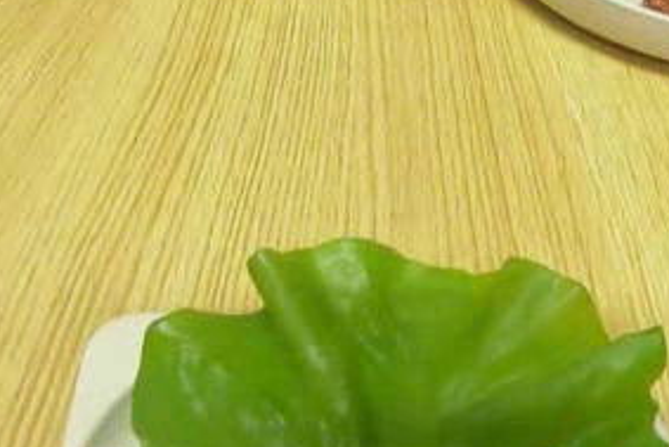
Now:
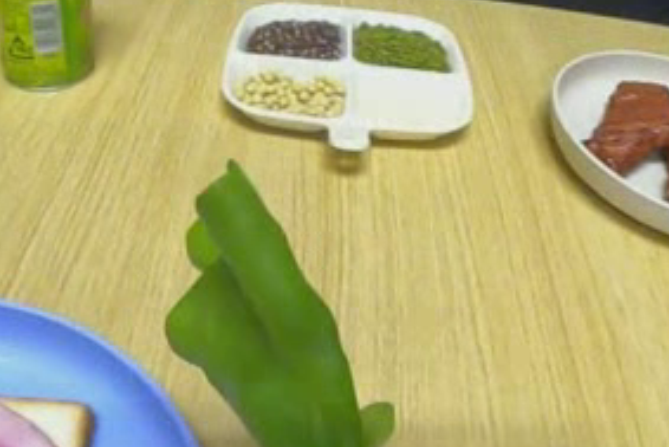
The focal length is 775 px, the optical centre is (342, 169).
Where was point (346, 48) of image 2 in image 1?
out of view
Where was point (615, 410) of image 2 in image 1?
[558, 243]
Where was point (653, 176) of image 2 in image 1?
out of view
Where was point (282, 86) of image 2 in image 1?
out of view
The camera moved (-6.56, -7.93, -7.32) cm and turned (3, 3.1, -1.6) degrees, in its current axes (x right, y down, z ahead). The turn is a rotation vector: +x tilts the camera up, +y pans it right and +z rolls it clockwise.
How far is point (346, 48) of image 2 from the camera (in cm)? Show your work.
Match in image 1: out of view, so can't triangulate
Depth by eye: about 53.2 cm
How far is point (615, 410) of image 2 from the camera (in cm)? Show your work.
Match in image 1: (558, 243)
Lens distortion: too large to triangulate
Depth by eye: about 30.7 cm
